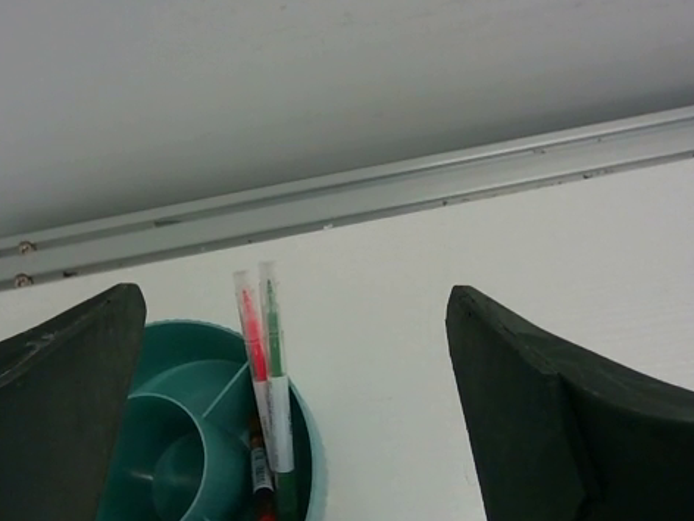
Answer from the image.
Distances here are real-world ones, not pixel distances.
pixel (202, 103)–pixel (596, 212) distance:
281 millimeters.
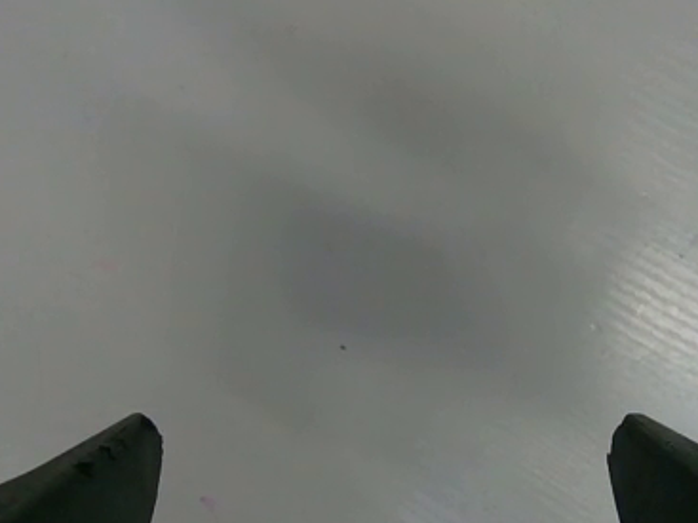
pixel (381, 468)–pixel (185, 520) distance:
91 millimeters.
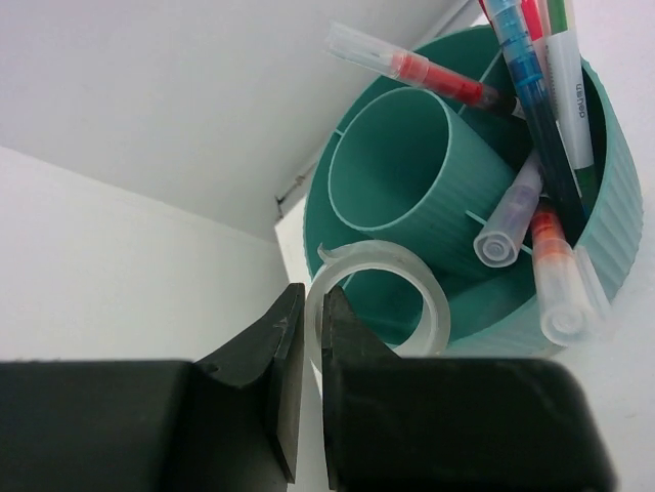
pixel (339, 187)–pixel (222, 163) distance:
285 millimeters.
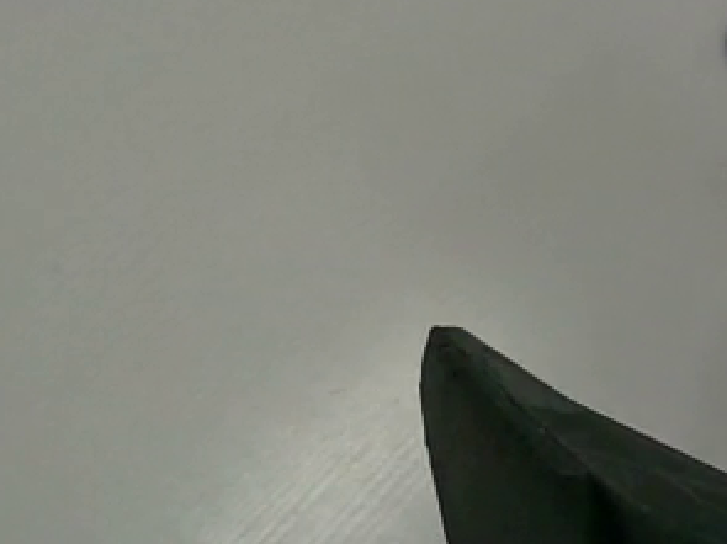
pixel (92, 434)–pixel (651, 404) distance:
243 millimeters.
